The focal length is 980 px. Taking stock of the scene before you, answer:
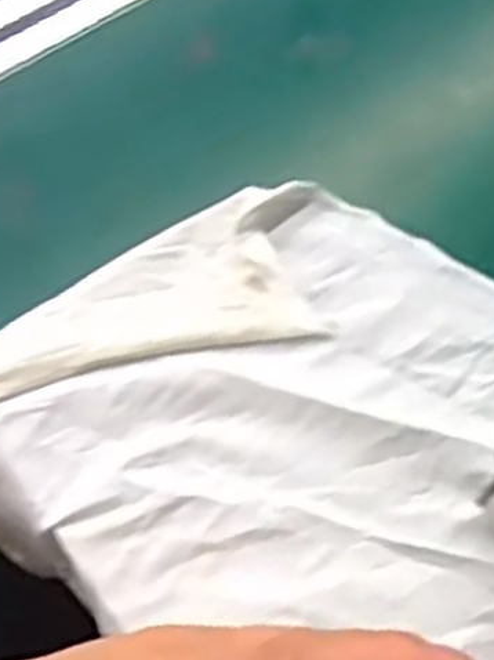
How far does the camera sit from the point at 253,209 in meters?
0.400

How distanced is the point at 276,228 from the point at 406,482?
11.4 centimetres

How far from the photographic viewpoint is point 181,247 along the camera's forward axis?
15.52 inches

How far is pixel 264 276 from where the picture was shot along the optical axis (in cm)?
39.0

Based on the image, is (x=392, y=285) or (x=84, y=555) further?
(x=392, y=285)

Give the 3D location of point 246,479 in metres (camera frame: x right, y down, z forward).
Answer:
(0.000, 0.053, 0.357)

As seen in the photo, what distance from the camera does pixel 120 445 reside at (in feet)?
1.189

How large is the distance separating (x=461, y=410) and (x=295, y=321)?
71 millimetres

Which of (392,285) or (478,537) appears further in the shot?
(392,285)

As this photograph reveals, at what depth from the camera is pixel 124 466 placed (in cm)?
35.7

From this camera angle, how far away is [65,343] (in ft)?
1.228

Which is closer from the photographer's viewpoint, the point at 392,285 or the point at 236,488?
the point at 236,488

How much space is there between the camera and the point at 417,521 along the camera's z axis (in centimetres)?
35.0

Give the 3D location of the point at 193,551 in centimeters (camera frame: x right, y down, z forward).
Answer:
(-1.8, 7.6, 34.6)

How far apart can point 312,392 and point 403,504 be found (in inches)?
2.03

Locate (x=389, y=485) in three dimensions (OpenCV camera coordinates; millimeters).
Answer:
(52, 55, 357)

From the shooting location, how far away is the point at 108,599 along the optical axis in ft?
1.120

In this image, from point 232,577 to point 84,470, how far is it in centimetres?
6.6

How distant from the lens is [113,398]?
1.195ft

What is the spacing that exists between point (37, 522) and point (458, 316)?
0.175 metres

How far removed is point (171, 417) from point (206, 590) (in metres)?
0.062
